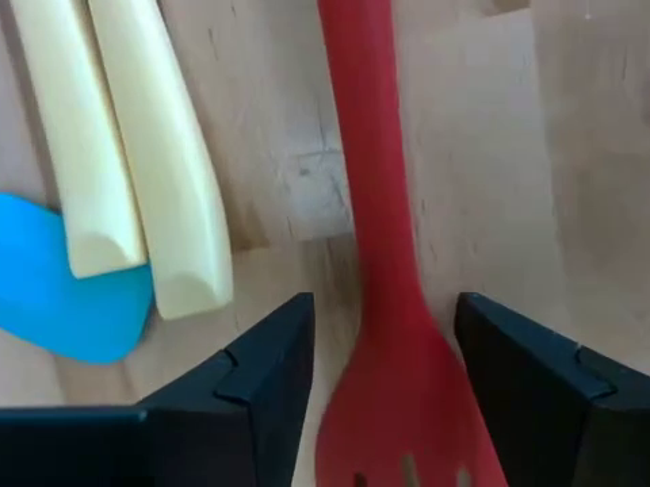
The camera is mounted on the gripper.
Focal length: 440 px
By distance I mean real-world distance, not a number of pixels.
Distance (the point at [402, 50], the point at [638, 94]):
4 cm
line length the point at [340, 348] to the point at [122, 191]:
6 cm
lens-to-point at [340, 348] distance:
10 cm
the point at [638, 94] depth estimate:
8 cm
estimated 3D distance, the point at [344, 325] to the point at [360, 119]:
4 cm
